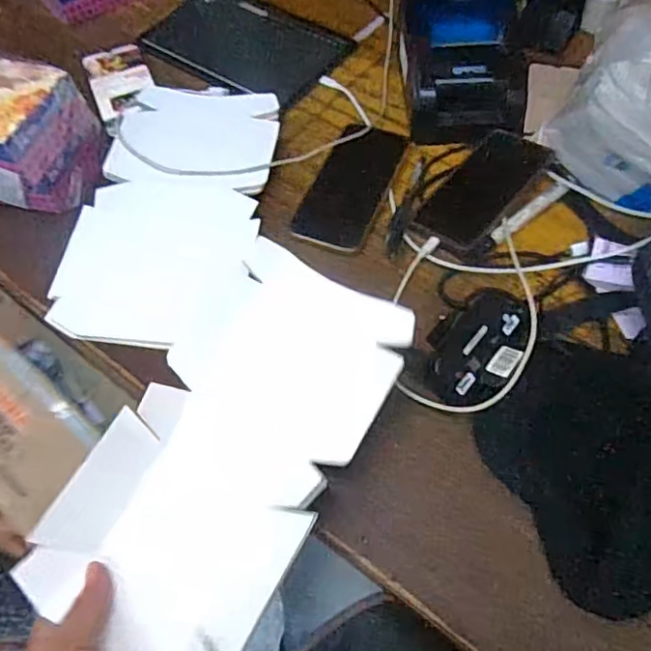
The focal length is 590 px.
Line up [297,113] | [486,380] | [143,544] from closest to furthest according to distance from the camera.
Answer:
[143,544] → [486,380] → [297,113]

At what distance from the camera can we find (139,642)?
15.77 inches

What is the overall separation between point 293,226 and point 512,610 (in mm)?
397

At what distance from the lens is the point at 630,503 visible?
44.5 centimetres

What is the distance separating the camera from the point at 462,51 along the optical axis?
2.107 feet

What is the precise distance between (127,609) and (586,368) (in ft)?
1.301

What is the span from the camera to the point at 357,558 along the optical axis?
0.453 metres

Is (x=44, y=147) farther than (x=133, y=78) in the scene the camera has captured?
No

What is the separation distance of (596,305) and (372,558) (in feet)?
1.019

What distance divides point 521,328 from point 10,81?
21.33 inches

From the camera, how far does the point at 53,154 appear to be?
1.997ft

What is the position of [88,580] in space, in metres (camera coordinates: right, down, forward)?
(-0.164, 0.176, 0.417)

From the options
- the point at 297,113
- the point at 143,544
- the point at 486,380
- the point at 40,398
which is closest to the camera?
the point at 143,544

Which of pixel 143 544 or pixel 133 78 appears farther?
pixel 133 78

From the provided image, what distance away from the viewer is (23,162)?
57.2cm

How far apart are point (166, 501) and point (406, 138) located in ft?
1.499

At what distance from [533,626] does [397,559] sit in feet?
0.349

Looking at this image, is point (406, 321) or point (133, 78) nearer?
point (406, 321)

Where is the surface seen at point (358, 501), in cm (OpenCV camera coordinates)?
(2.6, 13.8, 46.5)

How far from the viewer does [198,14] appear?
809 mm

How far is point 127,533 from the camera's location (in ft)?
1.438

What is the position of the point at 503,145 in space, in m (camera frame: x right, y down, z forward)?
(0.200, -0.202, 0.660)

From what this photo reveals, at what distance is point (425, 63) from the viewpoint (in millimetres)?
632
